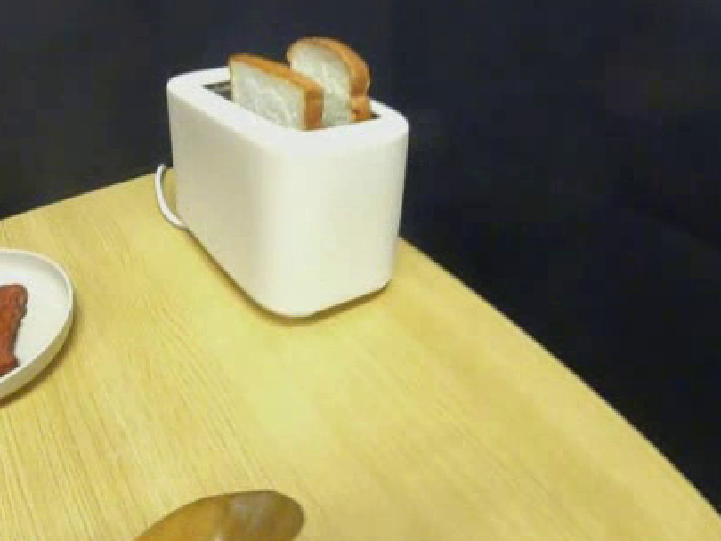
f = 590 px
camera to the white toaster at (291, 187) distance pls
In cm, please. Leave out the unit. 36.0
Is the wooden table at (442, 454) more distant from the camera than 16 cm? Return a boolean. True
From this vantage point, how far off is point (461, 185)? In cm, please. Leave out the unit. 81.4
